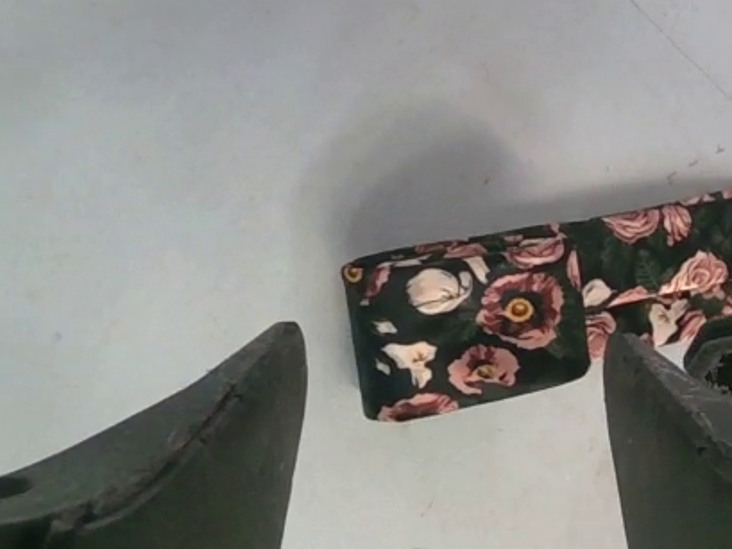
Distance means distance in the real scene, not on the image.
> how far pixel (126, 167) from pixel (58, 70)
~2.8 cm
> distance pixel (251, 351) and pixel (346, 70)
~11.5 cm
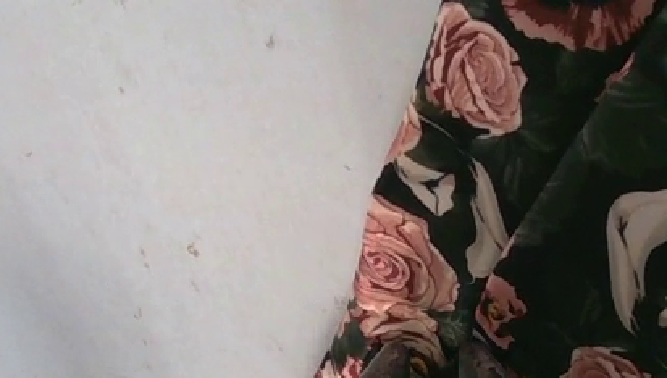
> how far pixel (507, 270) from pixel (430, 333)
~2.8 cm
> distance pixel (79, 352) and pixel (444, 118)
~24.4 cm
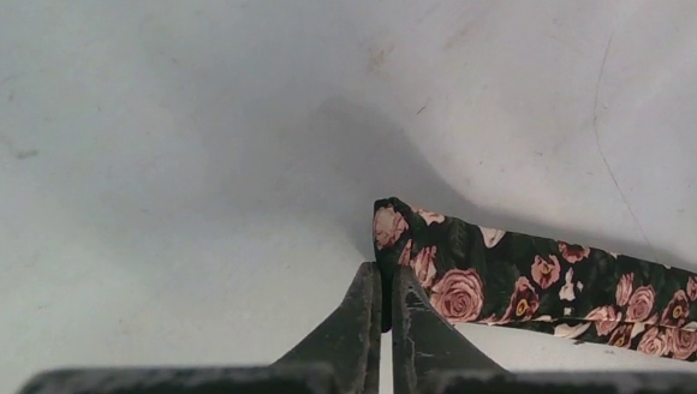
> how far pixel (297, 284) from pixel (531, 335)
~12.3 cm
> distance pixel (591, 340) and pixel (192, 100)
~20.9 cm
